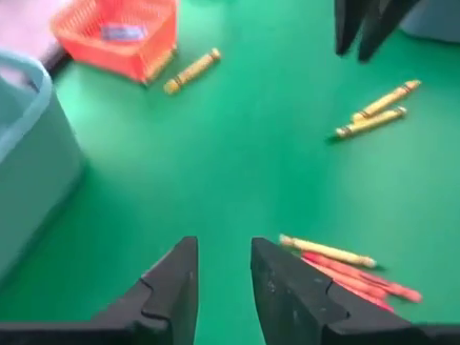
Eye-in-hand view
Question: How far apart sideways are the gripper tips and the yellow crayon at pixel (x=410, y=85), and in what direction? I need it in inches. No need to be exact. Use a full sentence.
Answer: The horizontal offset in the image from the tool tip to the yellow crayon at pixel (x=410, y=85) is 9 inches to the right.

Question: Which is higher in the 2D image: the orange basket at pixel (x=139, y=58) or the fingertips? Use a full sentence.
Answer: In the 2D image, the orange basket at pixel (x=139, y=58) appears higher than the fingertips.

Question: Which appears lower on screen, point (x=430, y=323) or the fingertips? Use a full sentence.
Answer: Point (x=430, y=323) is lower in the picture.

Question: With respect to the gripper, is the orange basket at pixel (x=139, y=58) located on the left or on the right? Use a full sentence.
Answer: To reach the orange basket at pixel (x=139, y=58), the hand has to go left.

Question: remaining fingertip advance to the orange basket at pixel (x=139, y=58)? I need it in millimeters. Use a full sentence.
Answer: The orange basket at pixel (x=139, y=58) lies ahead of the gripper tips, along the gripper axis, by 353 millimeters.

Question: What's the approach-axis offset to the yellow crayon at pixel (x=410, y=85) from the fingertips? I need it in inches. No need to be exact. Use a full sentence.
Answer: Projected onto the approach axis, the distance from the fingertips to the yellow crayon at pixel (x=410, y=85) comes to 12 inches.

